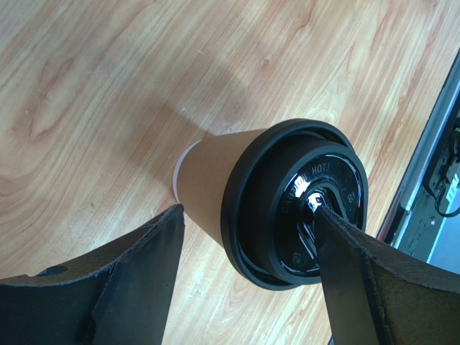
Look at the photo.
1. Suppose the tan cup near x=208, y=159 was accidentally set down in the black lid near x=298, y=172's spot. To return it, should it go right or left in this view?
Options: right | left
left
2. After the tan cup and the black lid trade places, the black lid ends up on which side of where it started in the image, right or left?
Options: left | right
left
